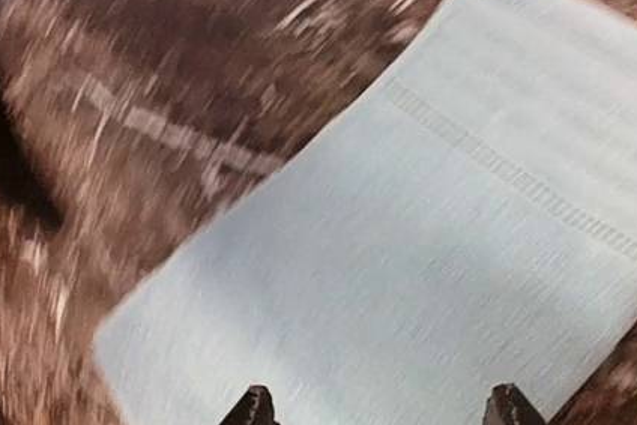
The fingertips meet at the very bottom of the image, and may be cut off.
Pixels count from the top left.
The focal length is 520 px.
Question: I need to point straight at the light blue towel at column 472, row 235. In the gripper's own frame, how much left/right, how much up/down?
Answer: right 1.5 in and down 1.3 in

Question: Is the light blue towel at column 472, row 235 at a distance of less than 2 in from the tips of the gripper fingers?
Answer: no

